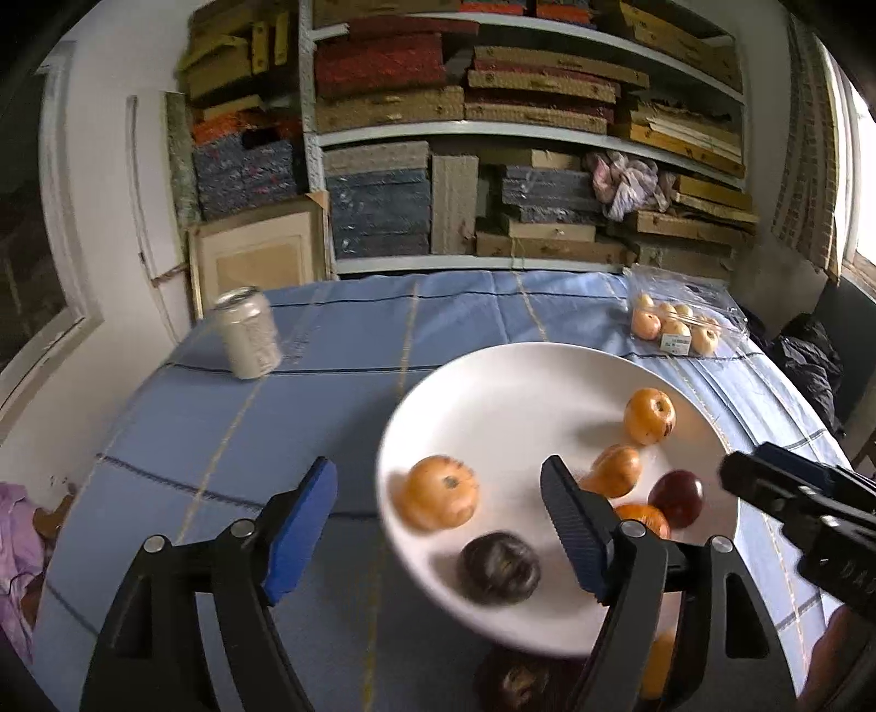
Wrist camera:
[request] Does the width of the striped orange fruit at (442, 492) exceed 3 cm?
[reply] Yes.
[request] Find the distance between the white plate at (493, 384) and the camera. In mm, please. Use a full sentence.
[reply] The z-distance from the camera to the white plate at (493, 384) is 286 mm.
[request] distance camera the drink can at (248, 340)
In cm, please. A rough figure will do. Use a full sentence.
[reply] The estimated depth of the drink can at (248, 340) from the camera is 30 cm.
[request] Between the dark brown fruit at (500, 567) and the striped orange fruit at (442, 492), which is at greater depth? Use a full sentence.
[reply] Of the dark brown fruit at (500, 567) and the striped orange fruit at (442, 492), the camera is farther from the striped orange fruit.
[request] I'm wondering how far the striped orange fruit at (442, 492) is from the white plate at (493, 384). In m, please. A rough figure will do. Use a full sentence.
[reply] The distance of the white plate at (493, 384) from the striped orange fruit at (442, 492) is about 0.13 m.
